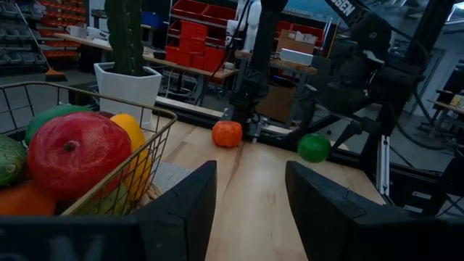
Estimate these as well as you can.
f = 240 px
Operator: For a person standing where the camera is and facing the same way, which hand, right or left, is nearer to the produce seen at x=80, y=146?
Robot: left
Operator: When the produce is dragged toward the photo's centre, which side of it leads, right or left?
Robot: right
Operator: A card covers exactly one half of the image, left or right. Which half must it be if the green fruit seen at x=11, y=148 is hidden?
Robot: left
